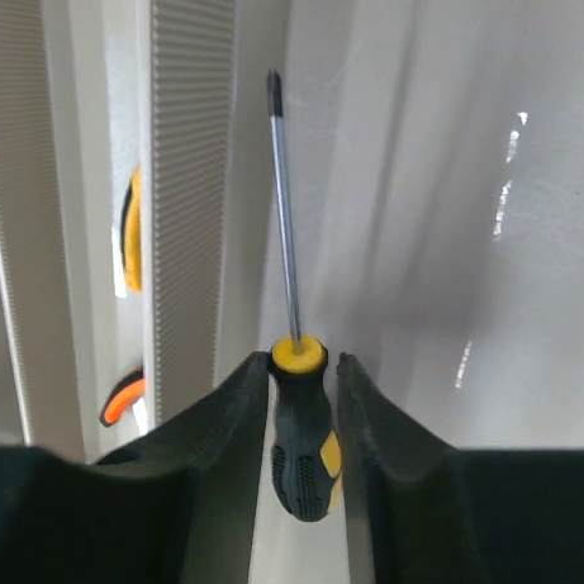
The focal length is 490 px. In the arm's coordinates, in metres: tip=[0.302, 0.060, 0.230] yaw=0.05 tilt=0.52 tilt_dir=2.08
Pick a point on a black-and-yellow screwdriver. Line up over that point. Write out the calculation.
Black-and-yellow screwdriver: at (300, 431)
Spot straight below the gripper: (303, 365)
Error right in the picture: about 0.002 m
Error up in the picture: about -0.013 m
Picture right, in the arm's axes = (cos(yaw), sin(yaw)) = (cos(0.05), sin(0.05)) = (0.999, 0.050)
Picture up, in the arm's axes = (-sin(yaw), cos(yaw)) = (-0.050, 0.999)
Move = error right * picture right + error up * picture up = 0.002 * (0.999, 0.050) + (-0.013) * (-0.050, 0.999) = (0.003, -0.013) m
Goal = tip + move = (0.302, 0.060) + (0.003, -0.013) = (0.305, 0.047) m
Length of the move = sqrt(0.003^2 + (-0.013)^2) = 0.013 m
Lined up to begin with (within 0.02 m)? 0.013 < 0.02, so yes
